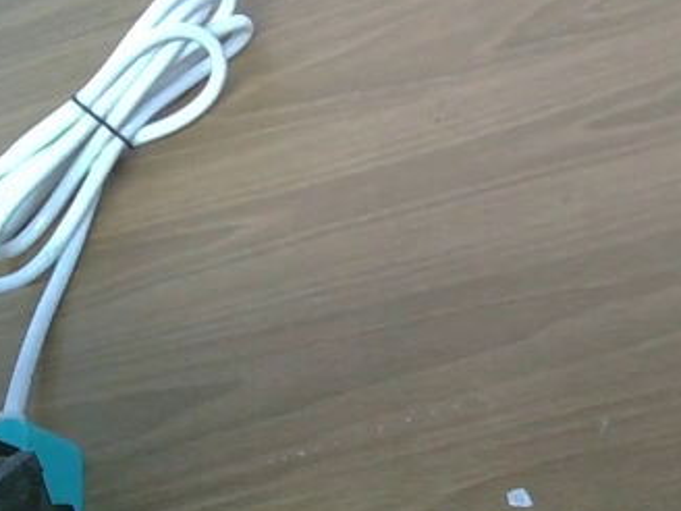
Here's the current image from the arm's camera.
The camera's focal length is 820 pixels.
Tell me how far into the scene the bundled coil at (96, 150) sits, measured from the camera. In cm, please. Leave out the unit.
36.8
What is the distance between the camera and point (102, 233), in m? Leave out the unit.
0.372
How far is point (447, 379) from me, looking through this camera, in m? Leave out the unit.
0.274
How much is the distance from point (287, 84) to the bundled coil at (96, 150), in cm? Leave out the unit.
9.0
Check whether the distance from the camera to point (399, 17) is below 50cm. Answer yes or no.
yes
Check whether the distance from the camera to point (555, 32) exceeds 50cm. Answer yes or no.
no
